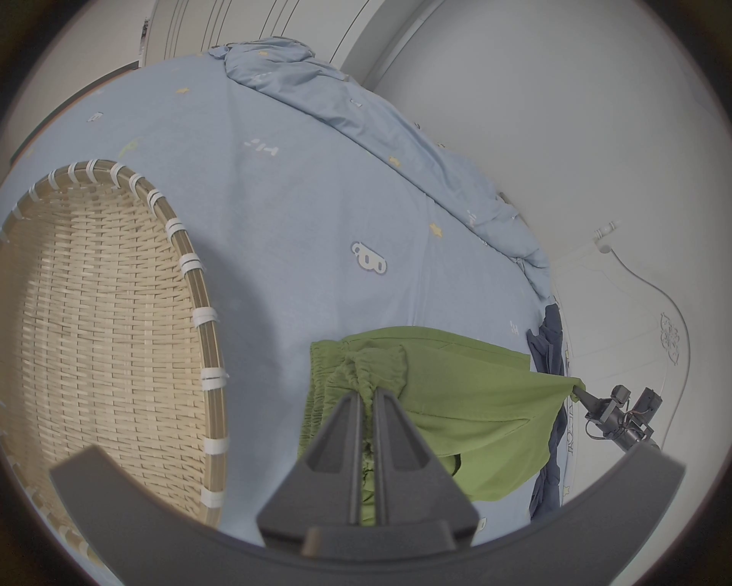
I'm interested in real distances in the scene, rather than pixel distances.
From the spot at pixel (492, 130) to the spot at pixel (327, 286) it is 1495 mm.
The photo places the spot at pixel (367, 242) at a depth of 249 mm.
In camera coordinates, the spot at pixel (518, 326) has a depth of 426 mm.
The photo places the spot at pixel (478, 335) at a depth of 306 mm.
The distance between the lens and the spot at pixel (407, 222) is 317 mm.
